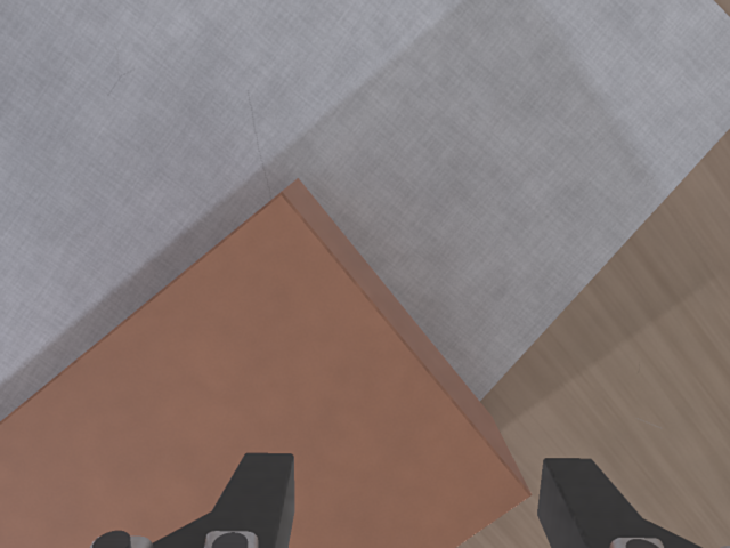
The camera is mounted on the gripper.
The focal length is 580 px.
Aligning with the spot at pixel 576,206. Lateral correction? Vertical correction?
About 7.7 cm right and 2.5 cm up.
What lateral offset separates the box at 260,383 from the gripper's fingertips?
Probably 4.3 cm left.
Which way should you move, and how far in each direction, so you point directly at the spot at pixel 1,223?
Adjust 15.5 cm left and 1.9 cm up.
